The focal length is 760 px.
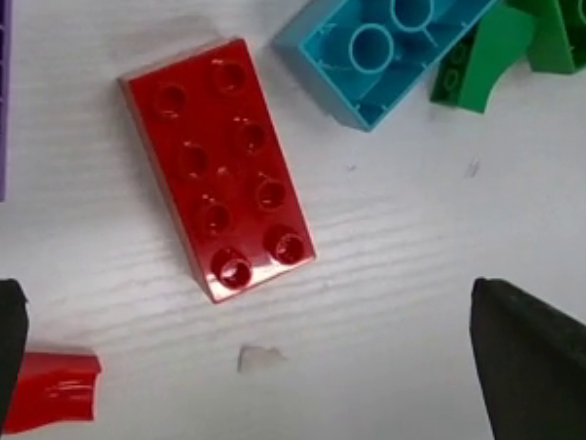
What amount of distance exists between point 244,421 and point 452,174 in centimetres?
10.2

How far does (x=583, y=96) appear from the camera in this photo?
0.838 ft

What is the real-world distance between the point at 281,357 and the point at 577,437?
14.3cm

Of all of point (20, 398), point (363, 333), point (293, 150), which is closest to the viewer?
point (20, 398)

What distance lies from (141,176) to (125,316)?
40mm

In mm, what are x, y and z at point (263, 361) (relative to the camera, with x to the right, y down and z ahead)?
(-9, 43, 235)

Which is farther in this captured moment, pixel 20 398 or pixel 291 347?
pixel 291 347

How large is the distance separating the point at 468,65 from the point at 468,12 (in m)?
0.02

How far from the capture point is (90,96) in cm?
19.8

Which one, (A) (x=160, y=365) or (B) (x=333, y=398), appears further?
(B) (x=333, y=398)

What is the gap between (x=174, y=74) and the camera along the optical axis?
186 millimetres

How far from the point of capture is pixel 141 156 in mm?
207

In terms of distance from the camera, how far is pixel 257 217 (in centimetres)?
20.2

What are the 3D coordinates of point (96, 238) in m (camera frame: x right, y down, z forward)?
(-0.054, 0.005, 0.208)

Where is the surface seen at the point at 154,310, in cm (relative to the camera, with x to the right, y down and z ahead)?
(-4.0, 2.6, 21.8)

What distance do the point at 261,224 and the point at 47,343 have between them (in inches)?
2.69

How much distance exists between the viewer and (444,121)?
0.783 ft

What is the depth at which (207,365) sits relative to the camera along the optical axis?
0.23 meters

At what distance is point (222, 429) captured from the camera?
0.23 meters

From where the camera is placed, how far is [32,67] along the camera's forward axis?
191 mm

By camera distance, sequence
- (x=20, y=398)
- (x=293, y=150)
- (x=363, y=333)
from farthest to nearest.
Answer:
(x=363, y=333), (x=293, y=150), (x=20, y=398)

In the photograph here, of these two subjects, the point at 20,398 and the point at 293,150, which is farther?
the point at 293,150

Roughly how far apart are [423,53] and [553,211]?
0.09 m
